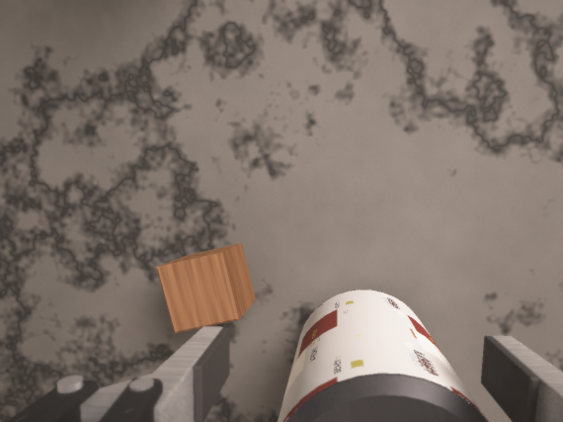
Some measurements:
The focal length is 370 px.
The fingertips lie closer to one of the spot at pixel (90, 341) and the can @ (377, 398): the can @ (377, 398).
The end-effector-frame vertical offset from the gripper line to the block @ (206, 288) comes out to 6 mm up.
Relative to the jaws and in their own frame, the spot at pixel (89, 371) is 154 mm to the left, 57 mm down and 99 mm forward.
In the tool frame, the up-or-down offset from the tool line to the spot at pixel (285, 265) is 9 mm up.
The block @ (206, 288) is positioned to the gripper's left.
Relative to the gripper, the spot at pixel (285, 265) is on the left.
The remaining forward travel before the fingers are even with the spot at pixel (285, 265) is 97 mm.
